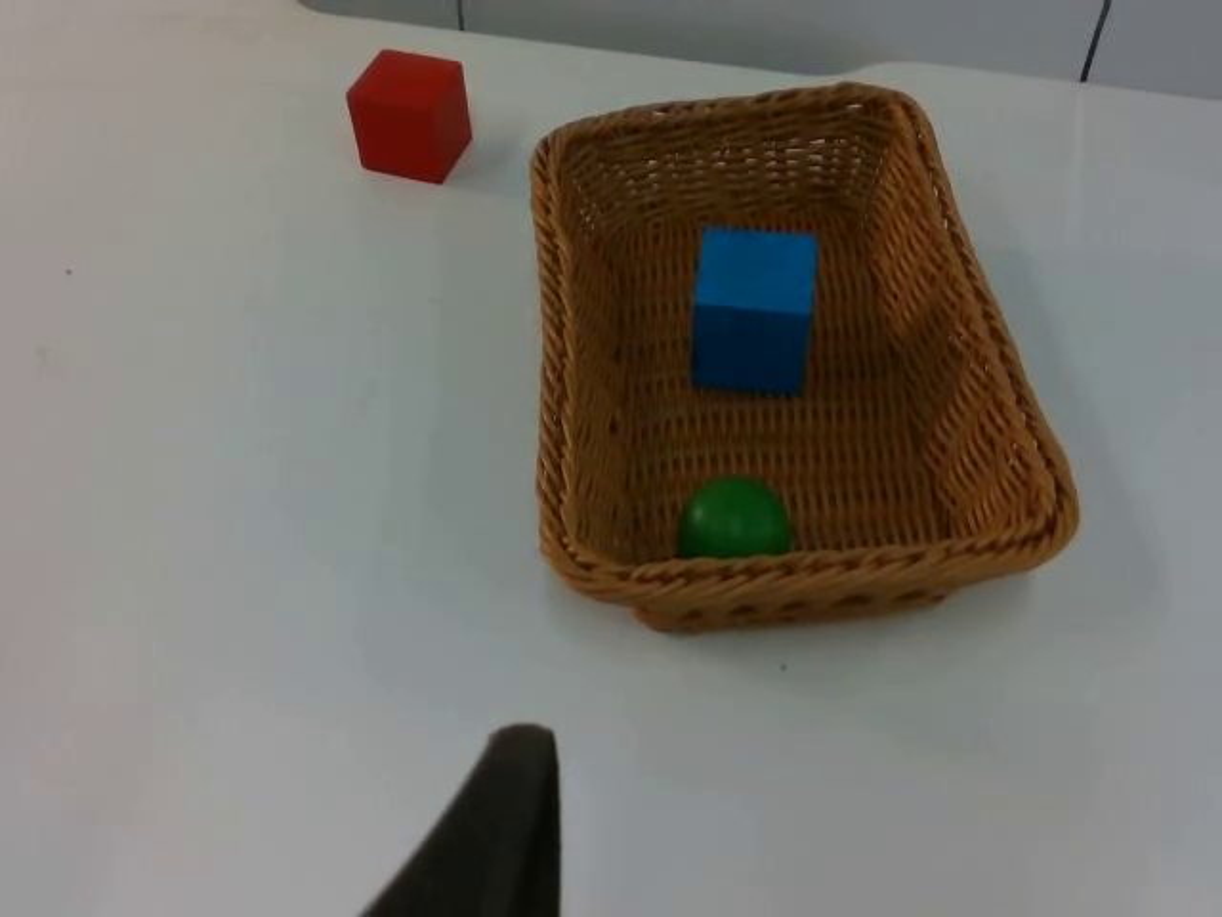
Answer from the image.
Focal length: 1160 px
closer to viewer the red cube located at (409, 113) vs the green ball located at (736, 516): The green ball
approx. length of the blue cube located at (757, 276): 69 millimeters
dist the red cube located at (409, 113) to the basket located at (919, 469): 327 millimeters
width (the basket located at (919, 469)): 189 millimeters
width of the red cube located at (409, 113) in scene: 69 millimeters
